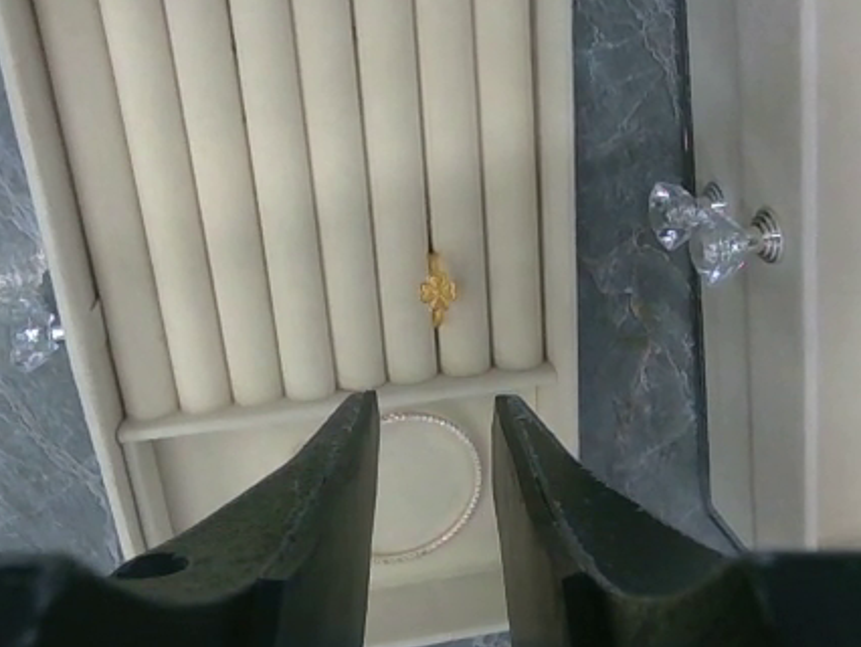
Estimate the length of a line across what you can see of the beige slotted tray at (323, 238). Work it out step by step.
Physical size: about 13.3 cm
Edges: (46, 248), (575, 229)
Size in pixels = sqrt((575 - 46)^2 + (248 - 229)^2) = 529 px
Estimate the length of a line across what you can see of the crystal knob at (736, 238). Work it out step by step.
Physical size: about 2.2 cm
Edges: (692, 256), (777, 223)
Size in pixels = sqrt((777 - 692)^2 + (256 - 223)^2) = 91 px
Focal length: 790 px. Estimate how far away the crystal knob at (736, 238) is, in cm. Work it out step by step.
Depth = focal length * physical size / size in pixels = 790 * 2.2 / 91 = 19.1 cm
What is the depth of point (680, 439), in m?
0.27
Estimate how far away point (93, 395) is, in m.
0.20
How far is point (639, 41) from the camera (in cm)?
22.7
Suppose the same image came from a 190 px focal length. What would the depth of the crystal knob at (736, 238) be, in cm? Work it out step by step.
Depth = focal length * physical size / size in pixels = 190 * 2.2 / 91 = 4.6 cm
